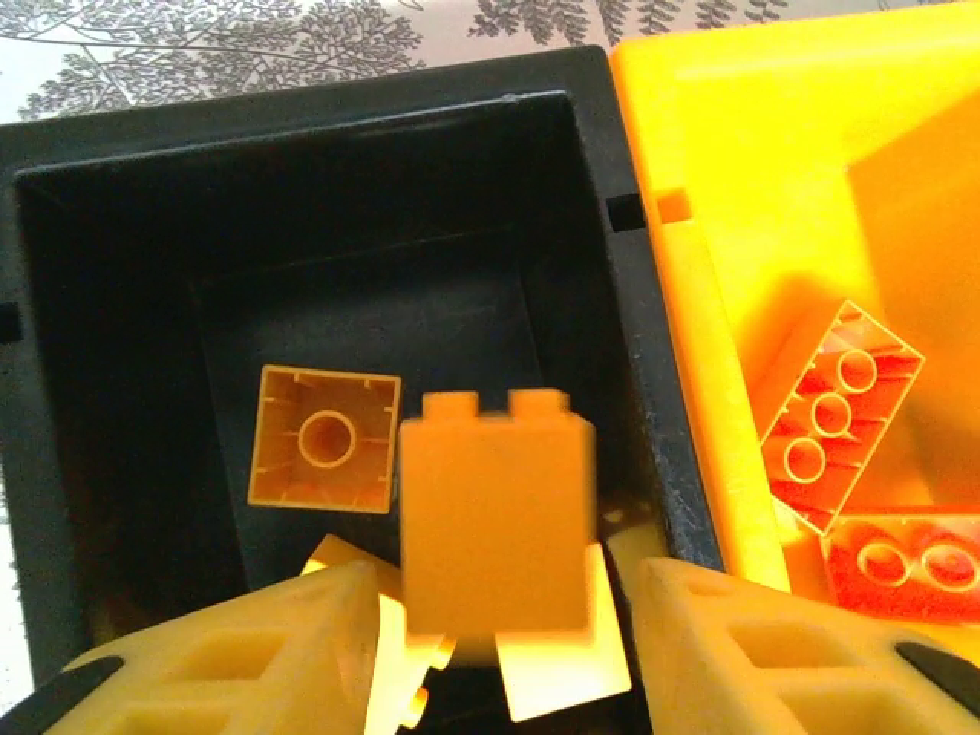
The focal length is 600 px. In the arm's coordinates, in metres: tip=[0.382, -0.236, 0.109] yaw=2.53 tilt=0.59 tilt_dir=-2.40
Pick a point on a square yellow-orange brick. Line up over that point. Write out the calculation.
Square yellow-orange brick: pixel (325, 441)
Going straight down, the gripper lands at: (496, 570)
Gap right in the image: about -0.036 m
Gap up in the image: about 0.024 m
Image right, in the arm's axes = (cos(yaw), sin(yaw)) = (cos(2.53), sin(2.53)) = (-0.819, 0.574)
Image up, in the arm's axes = (-sin(yaw), cos(yaw)) = (-0.574, -0.819)
Move = gap right * image right + gap up * image up = -0.036 * (-0.819, 0.574) + 0.024 * (-0.574, -0.819) = (0.016, -0.040) m
Target = tip + move = (0.382, -0.236) + (0.016, -0.040) = (0.398, -0.276) m
Length of the move = sqrt(0.016^2 + (-0.040)^2) = 0.043 m
Lined up to begin with (within 0.02 m)? 0.043 >= 0.02, so no
